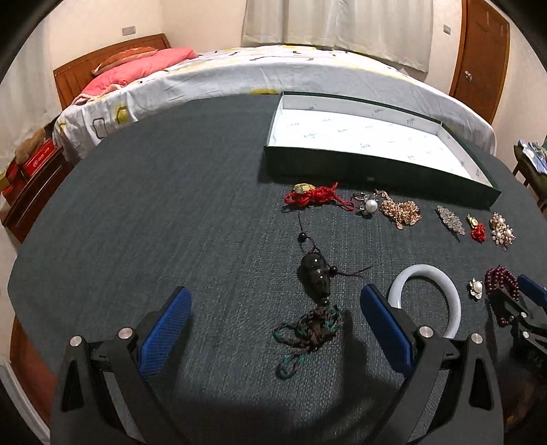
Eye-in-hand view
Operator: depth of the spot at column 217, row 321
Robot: 4.8 in
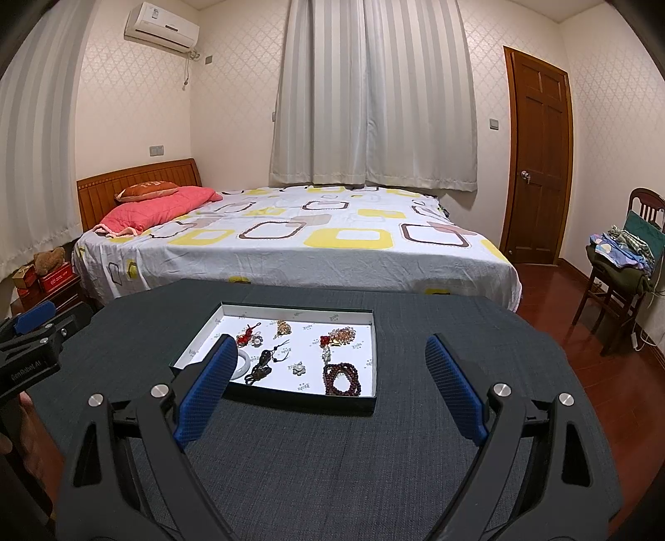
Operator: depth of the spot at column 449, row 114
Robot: 61.6 in
